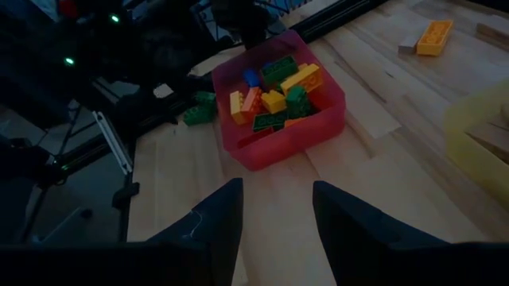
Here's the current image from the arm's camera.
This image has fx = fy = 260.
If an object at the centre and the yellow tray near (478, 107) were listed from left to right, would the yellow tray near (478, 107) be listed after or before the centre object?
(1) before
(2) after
2
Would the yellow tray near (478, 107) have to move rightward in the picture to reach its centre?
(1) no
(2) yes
1
